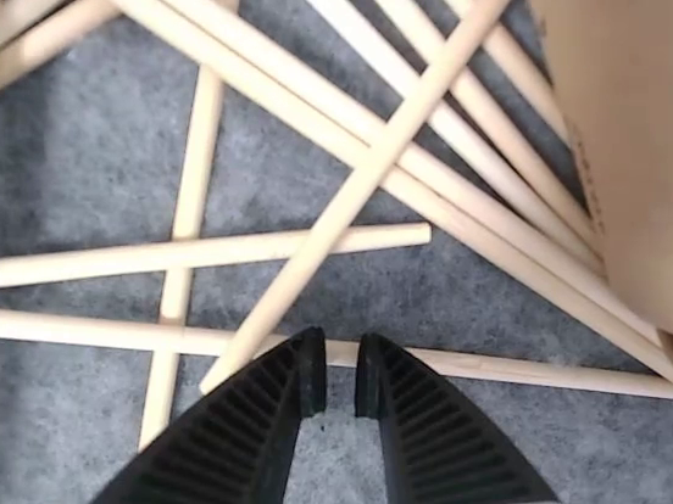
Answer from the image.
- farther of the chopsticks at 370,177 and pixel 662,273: The chopsticks at 370,177
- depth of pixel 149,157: 12.0 centimeters
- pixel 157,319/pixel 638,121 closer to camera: Pixel 638,121
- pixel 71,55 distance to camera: 11.6 centimeters
